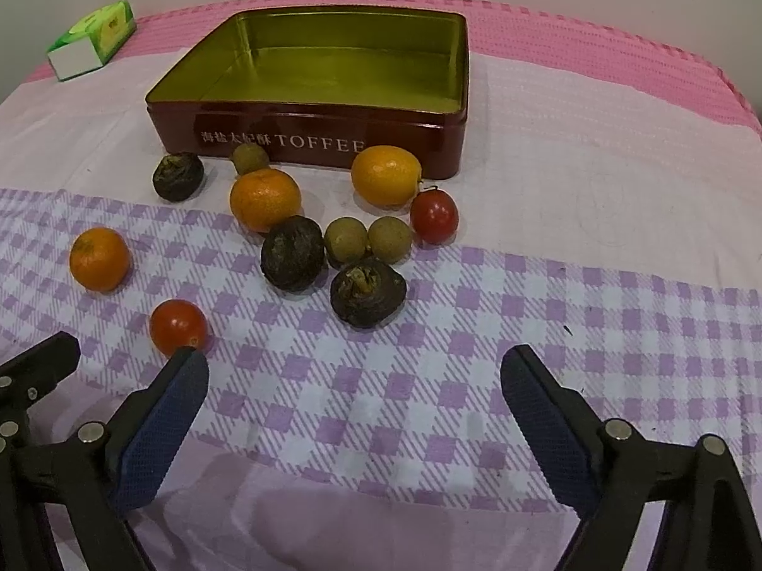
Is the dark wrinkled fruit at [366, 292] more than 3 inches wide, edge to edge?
No
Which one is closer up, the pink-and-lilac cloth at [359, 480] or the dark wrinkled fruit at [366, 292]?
The pink-and-lilac cloth
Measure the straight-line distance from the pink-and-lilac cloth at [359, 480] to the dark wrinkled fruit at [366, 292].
88 millimeters
